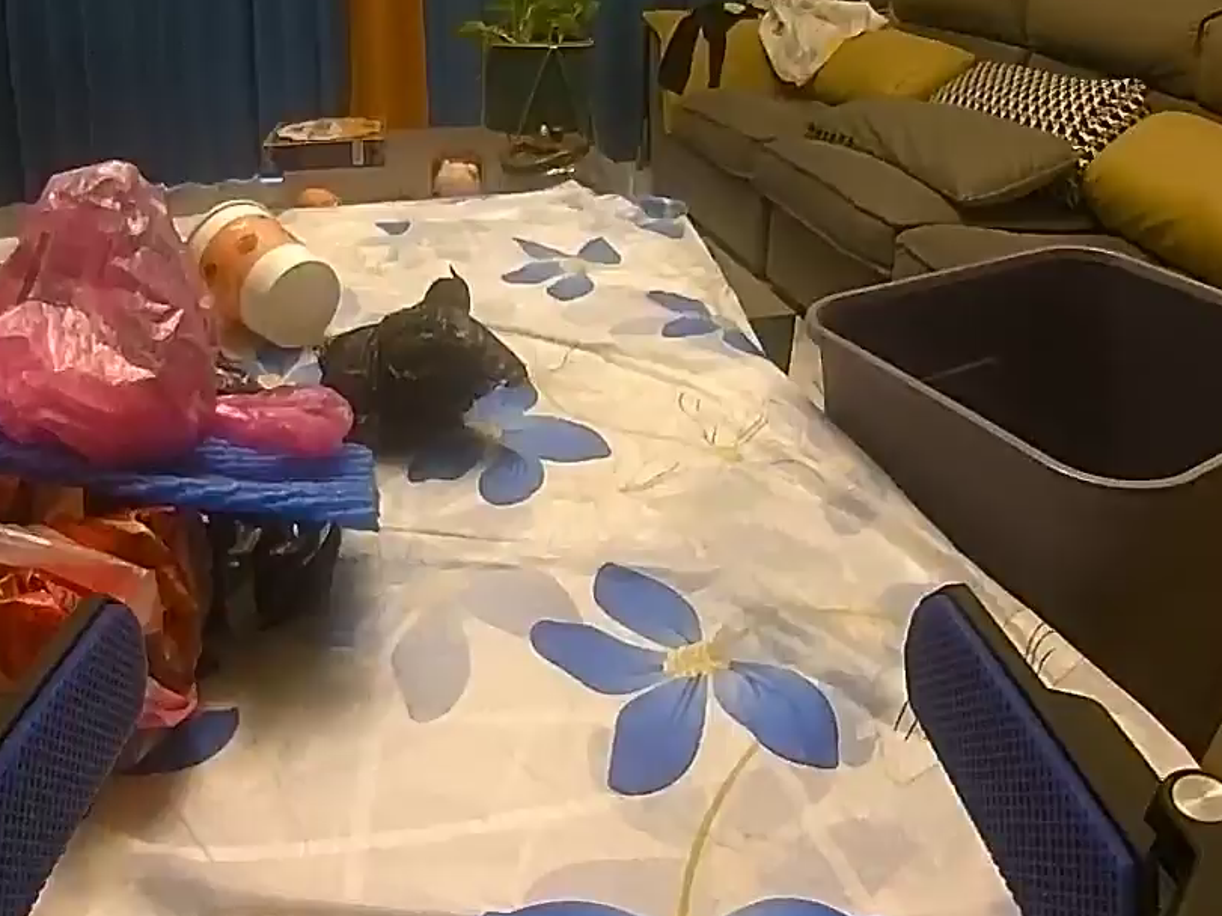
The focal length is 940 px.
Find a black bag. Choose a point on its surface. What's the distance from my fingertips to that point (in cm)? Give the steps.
Where the fingertips would meet: at (524, 606), depth: about 12.9 cm
Black bag: at (418, 350), depth: about 40.6 cm
Ahead = object depth - fingertip depth = 40.6 - 12.9 = 27.7 cm
Right of the fingertips: about -4.4 cm
Down from the fingertips: about -3.6 cm
Straight-line distance = sqrt(ahead^2 + right^2 + down^2) = sqrt(27.7^2 + (-4.4)^2 + (-3.6)^2) = 28.3 cm
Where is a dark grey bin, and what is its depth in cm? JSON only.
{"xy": [1088, 365], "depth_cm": 49.7}
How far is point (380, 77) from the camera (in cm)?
329.6
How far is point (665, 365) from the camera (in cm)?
49.6
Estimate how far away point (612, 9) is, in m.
3.392
